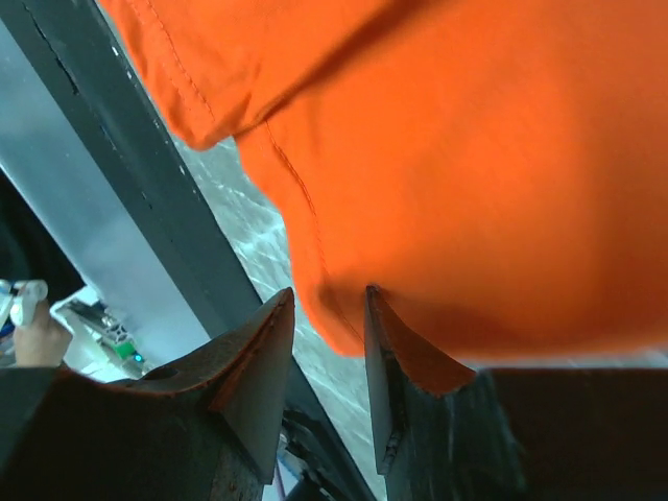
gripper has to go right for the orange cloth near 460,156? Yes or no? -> Yes
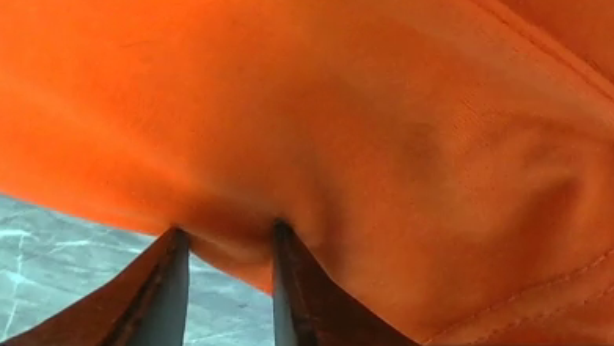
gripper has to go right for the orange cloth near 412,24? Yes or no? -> Yes
